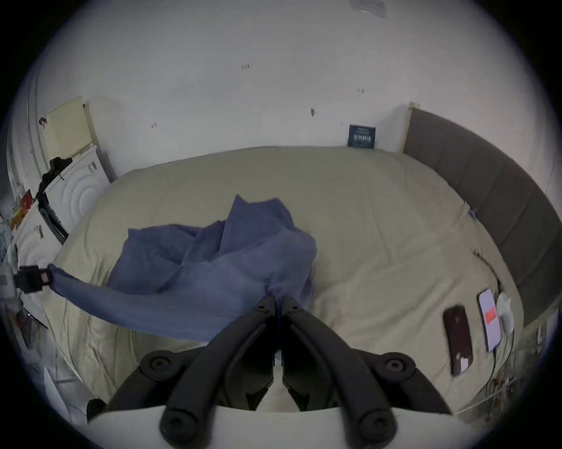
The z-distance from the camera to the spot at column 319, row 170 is 58.5 centimeters.
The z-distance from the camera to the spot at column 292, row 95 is 69.9 centimeters.
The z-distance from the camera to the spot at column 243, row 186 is 52.7 centimeters.
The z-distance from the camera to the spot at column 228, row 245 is 28.1 centimeters.
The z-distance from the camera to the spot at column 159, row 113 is 68.6 centimeters.
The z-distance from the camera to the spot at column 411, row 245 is 31.0 centimeters.
